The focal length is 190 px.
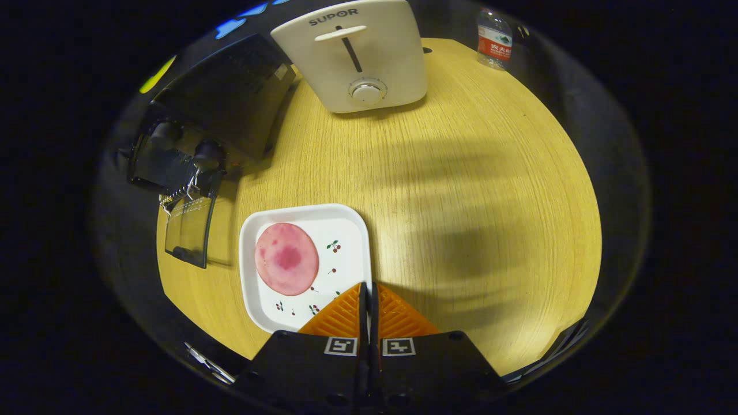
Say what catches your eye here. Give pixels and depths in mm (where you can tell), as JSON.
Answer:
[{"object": "white square plate", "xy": [346, 233], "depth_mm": 161}, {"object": "black toaster oven", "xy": [228, 104]}, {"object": "water bottle", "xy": [494, 39]}, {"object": "wooden table", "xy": [461, 202], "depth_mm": 145}, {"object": "white pop-up toaster", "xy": [357, 55]}]

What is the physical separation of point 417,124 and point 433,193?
0.306 feet

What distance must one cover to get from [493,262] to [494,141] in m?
0.140

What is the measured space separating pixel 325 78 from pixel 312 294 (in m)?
0.240

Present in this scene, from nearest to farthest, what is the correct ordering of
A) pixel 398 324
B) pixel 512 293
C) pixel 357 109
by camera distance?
1. pixel 398 324
2. pixel 512 293
3. pixel 357 109

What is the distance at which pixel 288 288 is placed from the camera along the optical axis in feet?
0.511

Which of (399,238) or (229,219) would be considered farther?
(229,219)

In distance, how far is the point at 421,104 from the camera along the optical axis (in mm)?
184

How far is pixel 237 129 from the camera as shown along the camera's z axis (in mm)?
141

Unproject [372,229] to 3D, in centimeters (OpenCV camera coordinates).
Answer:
(-0.2, 1.9, 15.5)

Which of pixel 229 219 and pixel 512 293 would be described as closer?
pixel 512 293

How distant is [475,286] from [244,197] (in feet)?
0.929

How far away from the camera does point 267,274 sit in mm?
163

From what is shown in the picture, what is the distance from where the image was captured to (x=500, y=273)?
0.119 m

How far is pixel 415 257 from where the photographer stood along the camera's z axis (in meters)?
0.139

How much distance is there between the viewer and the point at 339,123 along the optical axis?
0.662 feet

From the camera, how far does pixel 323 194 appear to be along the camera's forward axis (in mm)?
176

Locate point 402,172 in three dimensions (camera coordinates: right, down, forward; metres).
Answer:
(0.025, -0.040, 0.165)
